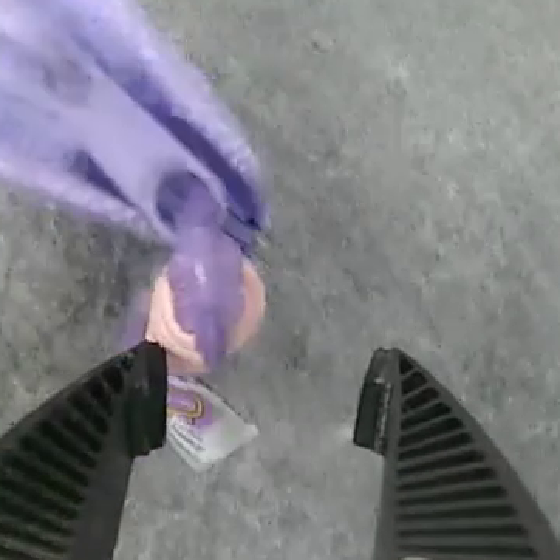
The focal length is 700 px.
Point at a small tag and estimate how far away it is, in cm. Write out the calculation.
Position in the image: (209, 429)
Edge pixels: (176, 450), (221, 397)
Span in the image = sqrt((221 - 176)^2 + (450 - 397)^2) = 70 px
Real span: about 2.5 cm
Depth = focal length * real span / span in the image = 700 * 2.5 / 70 = 25.0 cm
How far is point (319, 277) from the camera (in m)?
0.284
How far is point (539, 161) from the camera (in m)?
0.308
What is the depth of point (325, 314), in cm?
27.9
